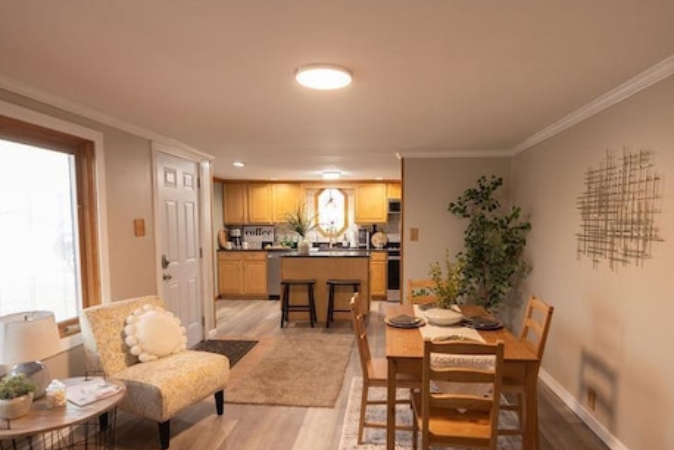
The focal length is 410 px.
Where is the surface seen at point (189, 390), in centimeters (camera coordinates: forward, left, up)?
(267, 95, -108)

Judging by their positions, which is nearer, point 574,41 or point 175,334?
point 574,41

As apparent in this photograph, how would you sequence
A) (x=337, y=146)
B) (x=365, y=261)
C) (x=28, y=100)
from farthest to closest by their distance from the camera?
1. (x=365, y=261)
2. (x=337, y=146)
3. (x=28, y=100)

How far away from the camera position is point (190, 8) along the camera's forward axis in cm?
162

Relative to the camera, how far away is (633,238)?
7.28ft

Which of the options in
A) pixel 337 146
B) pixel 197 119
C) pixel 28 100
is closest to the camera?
pixel 28 100

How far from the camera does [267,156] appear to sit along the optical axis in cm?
516

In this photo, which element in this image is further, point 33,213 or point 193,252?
point 193,252

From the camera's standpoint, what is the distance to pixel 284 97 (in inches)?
106

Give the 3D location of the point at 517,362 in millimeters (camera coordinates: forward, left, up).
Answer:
(1988, -922, -704)

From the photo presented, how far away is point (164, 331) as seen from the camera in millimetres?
2952

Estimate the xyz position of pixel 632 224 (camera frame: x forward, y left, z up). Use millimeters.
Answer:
(2236, -1692, 2)

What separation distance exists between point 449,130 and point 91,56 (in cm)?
261

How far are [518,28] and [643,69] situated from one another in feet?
3.07

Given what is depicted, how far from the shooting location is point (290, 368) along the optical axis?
3963 millimetres

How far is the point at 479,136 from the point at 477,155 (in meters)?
0.81

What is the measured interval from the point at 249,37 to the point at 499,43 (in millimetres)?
1096

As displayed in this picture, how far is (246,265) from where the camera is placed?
7476 mm

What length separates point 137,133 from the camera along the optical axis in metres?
3.69

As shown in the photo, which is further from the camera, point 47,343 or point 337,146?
point 337,146

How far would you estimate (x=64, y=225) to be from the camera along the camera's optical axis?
10.1 feet

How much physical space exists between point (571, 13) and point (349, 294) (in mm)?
4569

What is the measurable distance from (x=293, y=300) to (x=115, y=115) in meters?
3.31
